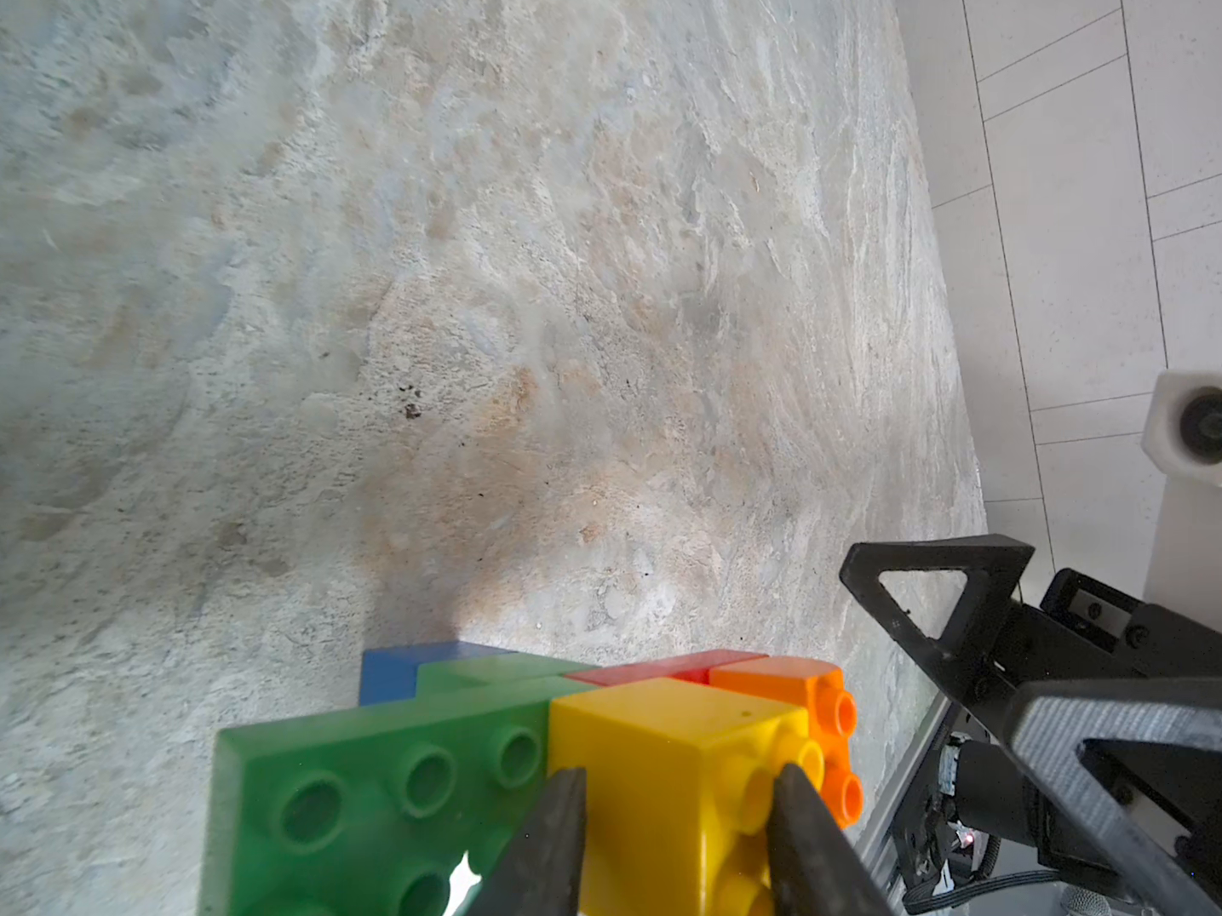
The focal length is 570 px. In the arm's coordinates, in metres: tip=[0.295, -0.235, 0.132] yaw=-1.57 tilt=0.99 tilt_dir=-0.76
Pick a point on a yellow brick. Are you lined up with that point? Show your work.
Yellow brick: pixel (681, 750)
Where the gripper would land if lowered straight down: (394, 690)
Error right in the image ≈ -0.012 m (as if seen from straight overhead; perspective puts the point's pixel right of the landing spot)
Error up in the image ≈ 0.010 m (as if seen from straight overhead; perspective puts the point's pixel below the landing spot)
Image right, in the arm's axes = (cos(yaw), sin(yaw)) = (cos(-1.57), sin(-1.57)) = (0.001, -1.000)
Image up, in the arm's axes = (-sin(yaw), cos(yaw)) = (1.000, 0.001)
Move = error right × image right + error up × image up = -0.012 × (0.001, -1.000) + 0.010 × (1.000, 0.001) = (0.010, 0.012) m
Target = tip + move = (0.295, -0.235) + (0.010, 0.012) = (0.305, -0.223) m
Distance to move = √(0.010² + 0.012²) = 0.016 m
Lined up (within 0.02 m)? 0.016 < 0.02, so yes
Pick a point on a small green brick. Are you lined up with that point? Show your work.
Small green brick: pixel (352, 804)
Where the gripper would land if lowered straight down: (394, 690)
Error right in the image ≈ -0.044 m
Error up in the image ≈ 0.004 m
Image right, in the arm's axes = (cos(yaw), sin(yaw)) = (cos(-1.57), sin(-1.57)) = (0.001, -1.000)
Image up, in the arm's axes = (-sin(yaw), cos(yaw)) = (1.000, 0.001)
Move = error right × image right + error up × image up = -0.044 × (0.001, -1.000) + 0.004 × (1.000, 0.001) = (0.004, 0.044) m
Target = tip + move = (0.295, -0.235) + (0.004, 0.044) = (0.299, -0.191) m
Distance to move = √(0.004² + 0.044²) = 0.044 m
Lined up (within 0.02 m)? 0.044 ≥ 0.02, so no
